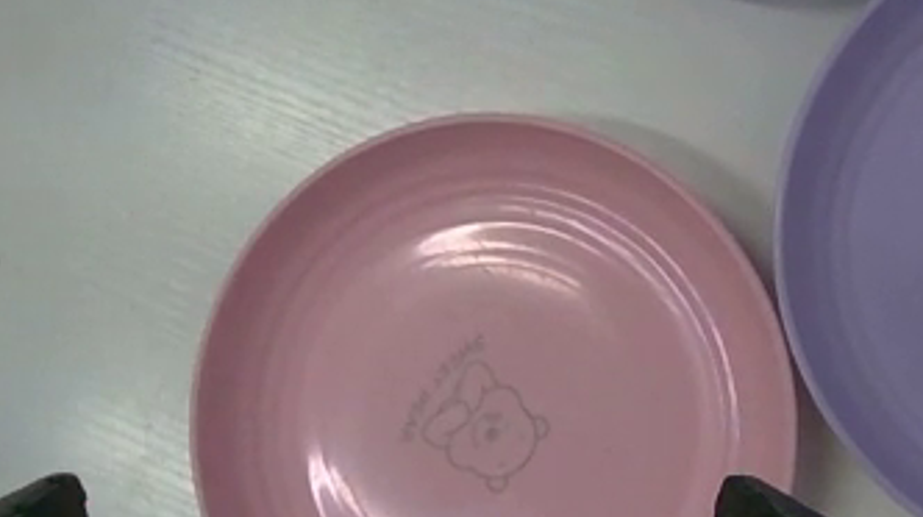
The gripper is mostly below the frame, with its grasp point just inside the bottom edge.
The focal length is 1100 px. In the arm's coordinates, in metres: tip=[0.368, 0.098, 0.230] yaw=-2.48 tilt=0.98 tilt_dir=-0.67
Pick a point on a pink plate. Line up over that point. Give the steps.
Pink plate: pixel (482, 423)
Spot straight below the gripper: (644, 457)
Error right in the image: about -0.054 m
Error up in the image: about 0.010 m
Image right, in the arm's axes = (cos(yaw), sin(yaw)) = (cos(-2.48), sin(-2.48)) = (-0.789, -0.614)
Image up, in the arm's axes = (-sin(yaw), cos(yaw)) = (0.614, -0.789)
Move = error right * image right + error up * image up = -0.054 * (-0.789, -0.614) + 0.010 * (0.614, -0.789) = (0.049, 0.025) m
Goal = tip + move = (0.368, 0.098) + (0.049, 0.025) = (0.417, 0.123) m
Length of the move = sqrt(0.049^2 + 0.025^2) = 0.055 m
Lined up before the move (within 0.02 m)? 0.055 >= 0.02, so no
